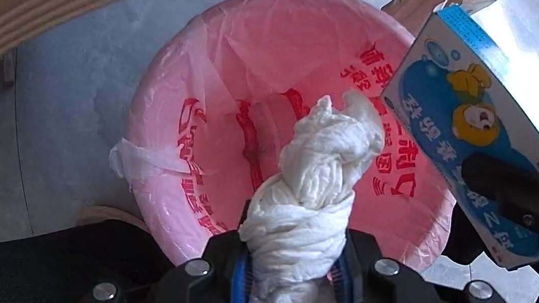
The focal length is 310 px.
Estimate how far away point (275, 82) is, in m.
0.370
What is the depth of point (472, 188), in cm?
11.3
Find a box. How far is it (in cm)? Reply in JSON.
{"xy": [454, 92], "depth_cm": 10.9}
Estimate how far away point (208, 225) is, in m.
0.272
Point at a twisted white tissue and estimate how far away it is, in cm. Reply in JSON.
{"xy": [294, 227], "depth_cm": 8.5}
